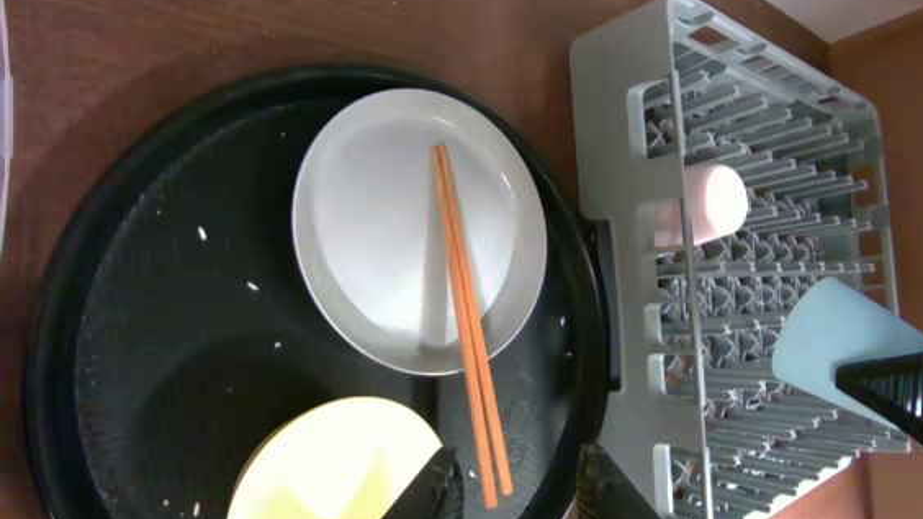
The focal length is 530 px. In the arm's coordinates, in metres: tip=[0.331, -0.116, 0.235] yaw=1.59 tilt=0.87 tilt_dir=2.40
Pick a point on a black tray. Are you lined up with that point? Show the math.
Black tray: pixel (166, 382)
Spot straight below the gripper: (236, 391)
Offset right in the picture ≈ -0.033 m
Offset up in the picture ≈ 0.006 m
Picture right, in the arm's axes = (cos(yaw), sin(yaw)) = (cos(1.59), sin(1.59)) = (-0.019, 1.000)
Picture up, in the arm's axes = (-sin(yaw), cos(yaw)) = (-1.000, -0.019)
Move = offset right × picture right + offset up × picture up = -0.033 × (-0.019, 1.000) + 0.006 × (-1.000, -0.019) = (-0.005, -0.033) m
Target = tip + move = (0.331, -0.116) + (-0.005, -0.033) = (0.326, -0.149) m
Length of the move = √((-0.005)² + (-0.033)²) = 0.033 m
Lined up (within 0.02 m)? 0.033 ≥ 0.02, so no
